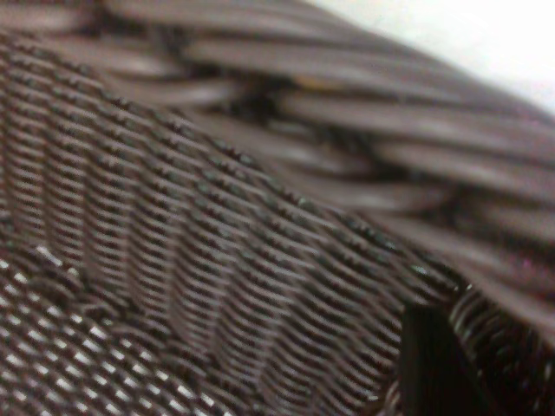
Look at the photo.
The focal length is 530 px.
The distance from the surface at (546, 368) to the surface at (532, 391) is 0.4 in.
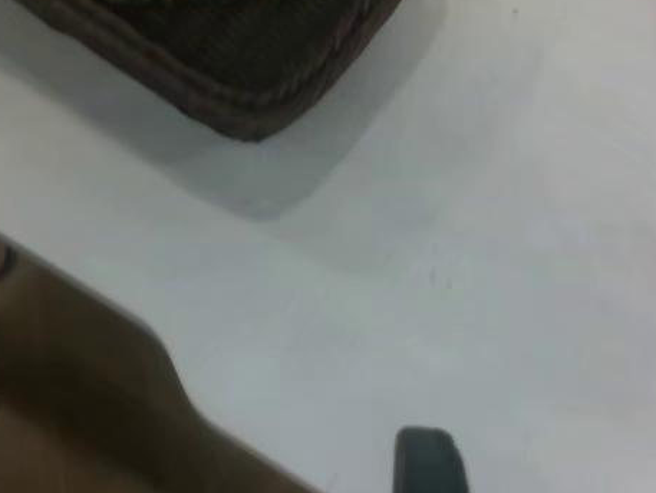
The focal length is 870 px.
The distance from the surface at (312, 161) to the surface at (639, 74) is 7.8 in.
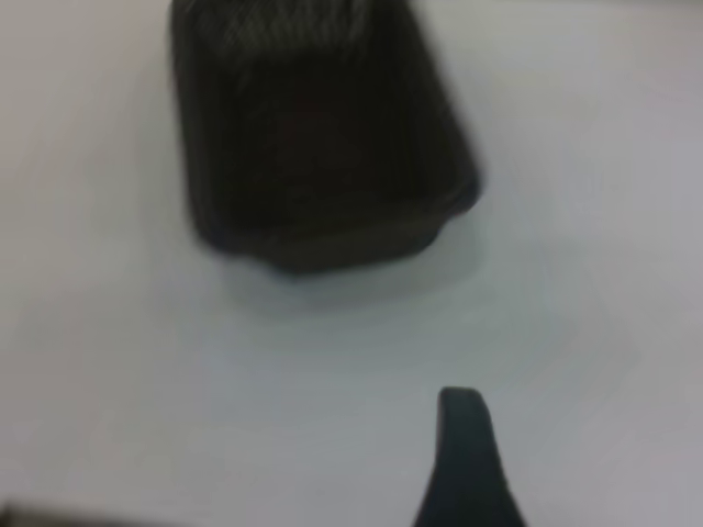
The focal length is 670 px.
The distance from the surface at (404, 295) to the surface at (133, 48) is 14.8 in.
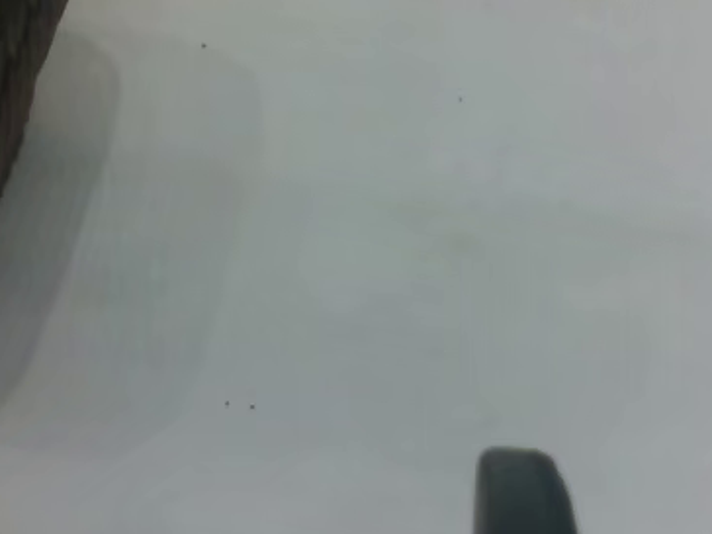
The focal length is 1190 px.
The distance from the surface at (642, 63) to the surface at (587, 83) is 1.2 in.
